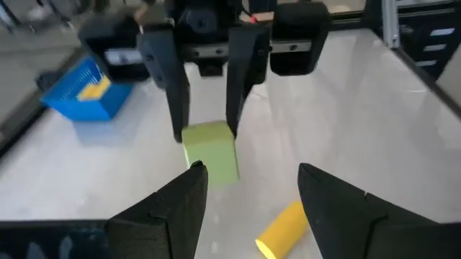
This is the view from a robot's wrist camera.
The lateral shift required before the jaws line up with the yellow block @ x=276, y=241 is 3.2 cm right.
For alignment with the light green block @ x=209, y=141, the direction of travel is left.
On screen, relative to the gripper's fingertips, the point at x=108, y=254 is lower.
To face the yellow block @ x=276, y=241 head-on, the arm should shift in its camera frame down.
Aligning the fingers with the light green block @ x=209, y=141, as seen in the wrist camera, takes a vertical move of 0.3 cm up.
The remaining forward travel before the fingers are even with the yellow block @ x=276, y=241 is 7.8 cm.
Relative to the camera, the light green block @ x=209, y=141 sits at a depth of 13.6 cm.
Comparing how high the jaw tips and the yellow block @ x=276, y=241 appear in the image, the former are higher.
